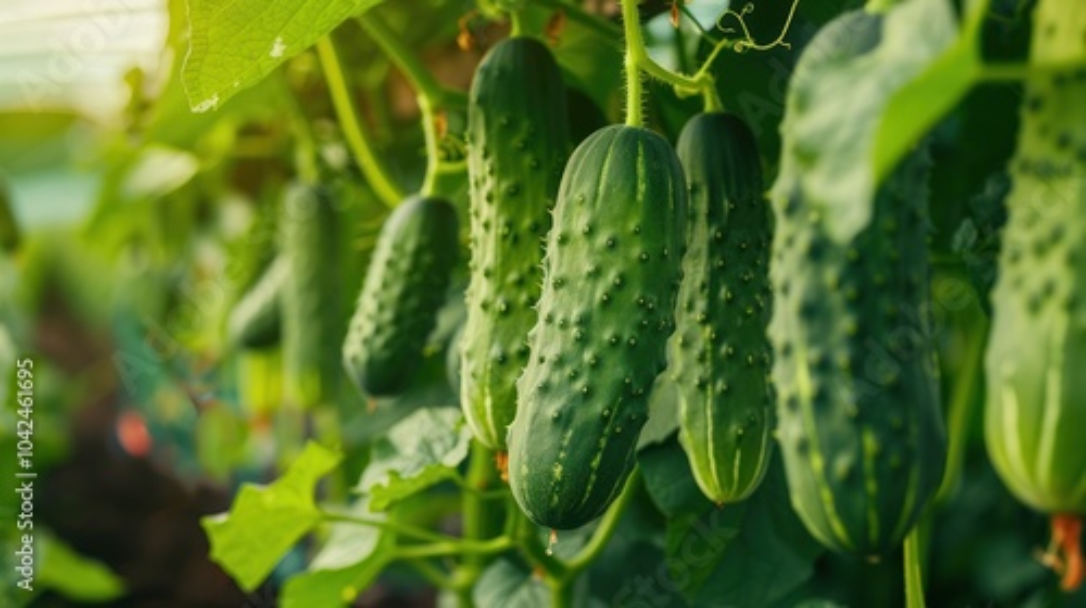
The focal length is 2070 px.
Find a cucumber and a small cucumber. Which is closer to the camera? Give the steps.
Cucumber: at (856, 346), depth ≈ 49.2 cm
Small cucumber: at (509, 220), depth ≈ 59.7 cm
Comparison: 49.2 < 59.7
Closer to the camera: cucumber
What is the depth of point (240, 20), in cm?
58.9
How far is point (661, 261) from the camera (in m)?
0.539
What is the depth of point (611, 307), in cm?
53.7
